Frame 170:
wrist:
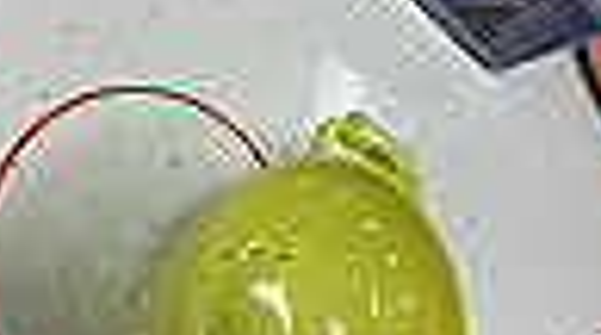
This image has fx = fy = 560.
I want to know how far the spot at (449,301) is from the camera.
That's 20.9 centimeters.
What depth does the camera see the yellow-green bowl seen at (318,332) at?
Depth: 21.0 centimeters.
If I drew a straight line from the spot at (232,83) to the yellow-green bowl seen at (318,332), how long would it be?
That's roughly 10.4 centimeters.
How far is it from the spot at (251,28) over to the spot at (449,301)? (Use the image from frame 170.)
Around 13.5 centimeters.
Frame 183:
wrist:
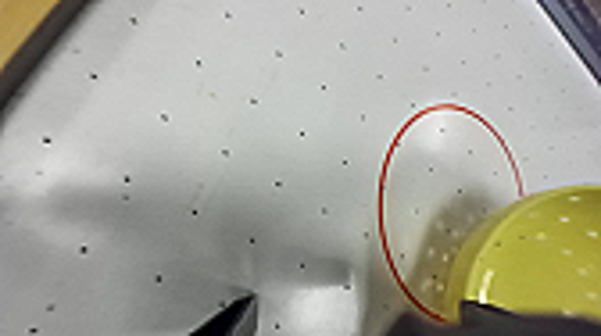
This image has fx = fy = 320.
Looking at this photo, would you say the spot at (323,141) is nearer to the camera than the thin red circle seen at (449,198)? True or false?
True
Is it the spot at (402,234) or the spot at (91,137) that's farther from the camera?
It would be the spot at (402,234).
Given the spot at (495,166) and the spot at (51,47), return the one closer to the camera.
It's the spot at (51,47).
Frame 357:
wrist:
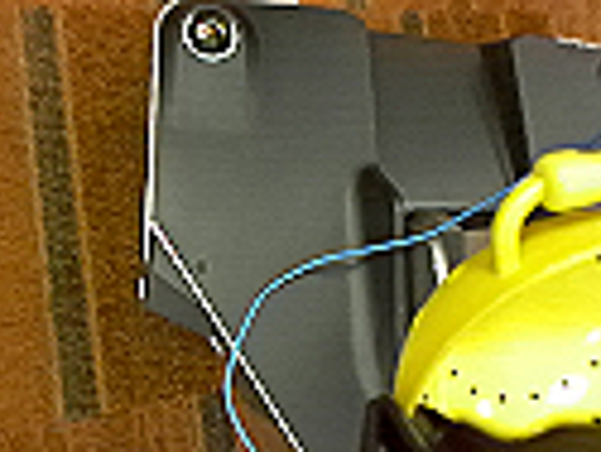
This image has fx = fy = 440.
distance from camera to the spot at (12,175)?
That's 66.1 centimeters.
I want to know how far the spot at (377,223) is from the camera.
Around 41.5 centimeters.
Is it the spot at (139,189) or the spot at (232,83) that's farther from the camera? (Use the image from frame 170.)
I think the spot at (232,83).
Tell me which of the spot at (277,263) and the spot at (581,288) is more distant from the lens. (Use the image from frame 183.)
My answer is the spot at (581,288).
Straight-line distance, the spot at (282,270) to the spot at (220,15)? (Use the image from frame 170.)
10.6 centimeters
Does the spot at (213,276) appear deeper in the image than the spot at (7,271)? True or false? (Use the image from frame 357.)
False
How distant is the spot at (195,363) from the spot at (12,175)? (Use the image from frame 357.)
Straight line: 39.1 centimeters.
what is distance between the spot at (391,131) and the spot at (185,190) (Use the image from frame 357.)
It's about 23.7 centimeters.
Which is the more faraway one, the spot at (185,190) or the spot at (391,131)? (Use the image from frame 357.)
Looks like the spot at (391,131).
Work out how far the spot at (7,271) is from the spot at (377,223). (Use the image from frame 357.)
It's about 55.8 centimeters.
